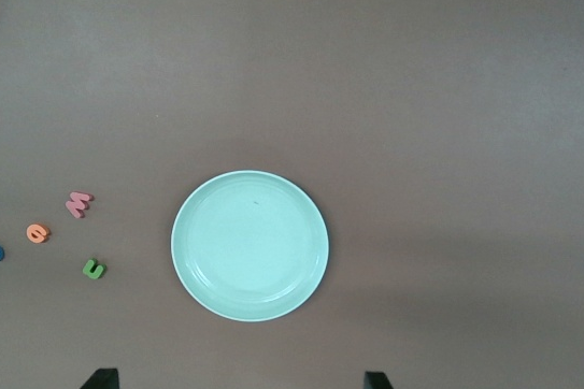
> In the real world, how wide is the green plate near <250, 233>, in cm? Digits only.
20
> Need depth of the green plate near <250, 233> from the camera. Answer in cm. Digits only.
54
